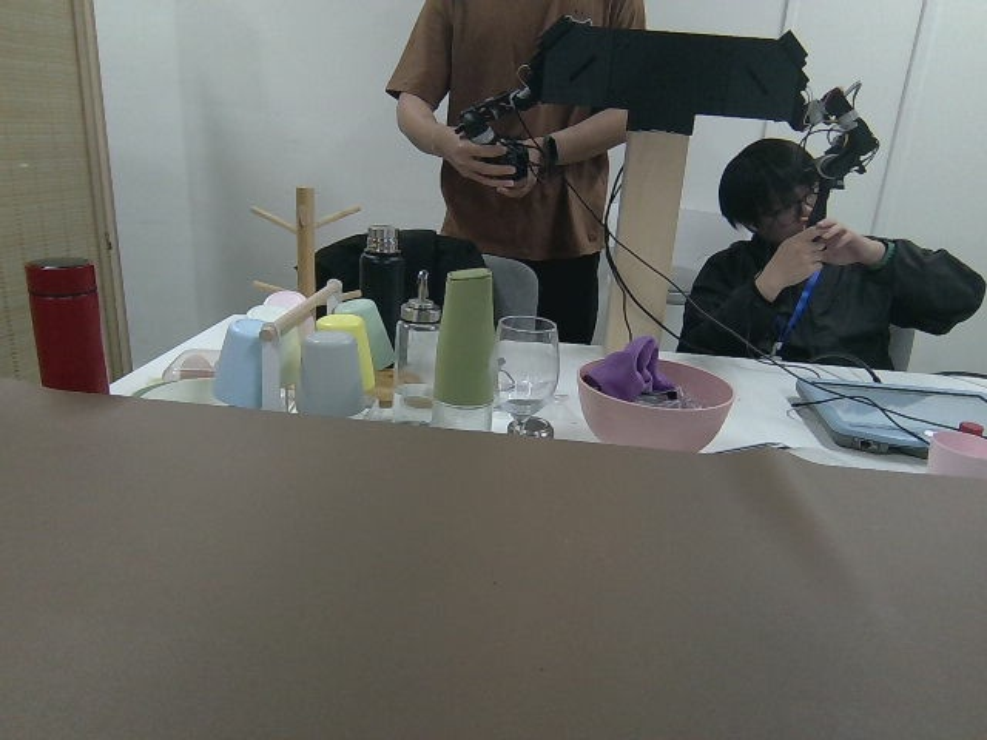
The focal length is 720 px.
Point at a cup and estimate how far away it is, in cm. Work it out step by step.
Position in the image: (330, 384)
Edge pixels: (301, 373), (361, 373)
Size in the image = 361 - 301 = 60 px
Physical size: about 6.3 cm
Distance from the camera = focal length * physical size / size in the image = 720 * 6.3 / 60 = 75.6 cm
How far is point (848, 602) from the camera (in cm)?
48.0
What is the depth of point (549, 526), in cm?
54.5
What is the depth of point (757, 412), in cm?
110.3
